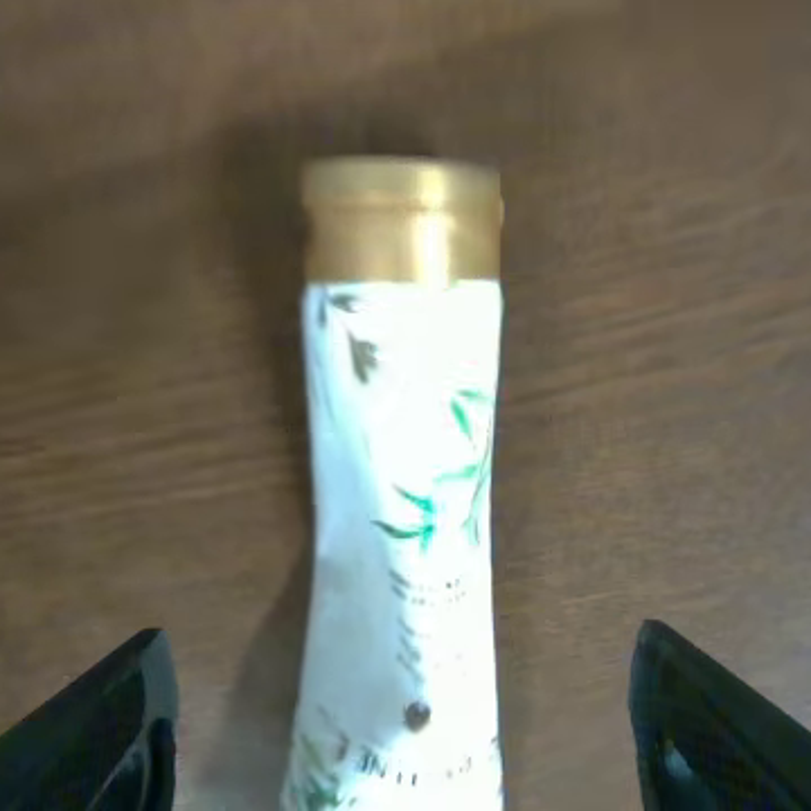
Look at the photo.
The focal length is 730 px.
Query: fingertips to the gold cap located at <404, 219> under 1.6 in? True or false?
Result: false
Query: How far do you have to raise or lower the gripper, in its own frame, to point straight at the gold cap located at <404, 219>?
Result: up: 1.5 in
